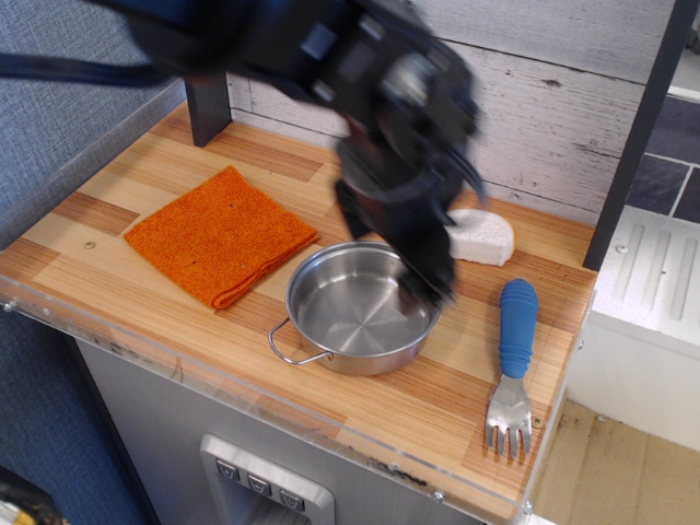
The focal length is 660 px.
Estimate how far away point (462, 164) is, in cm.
29.6
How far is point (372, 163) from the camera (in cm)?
26.7
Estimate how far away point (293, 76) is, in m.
0.19
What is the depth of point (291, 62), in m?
0.18
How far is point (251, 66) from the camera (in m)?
0.18
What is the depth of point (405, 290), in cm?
32.0
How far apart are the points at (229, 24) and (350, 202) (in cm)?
20.6
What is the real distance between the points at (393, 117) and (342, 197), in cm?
12.5
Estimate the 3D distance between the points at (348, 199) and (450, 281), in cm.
7.9
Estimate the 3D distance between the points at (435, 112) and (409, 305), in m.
0.12
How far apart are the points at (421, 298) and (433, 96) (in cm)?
12.3
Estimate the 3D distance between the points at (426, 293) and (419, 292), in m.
0.007
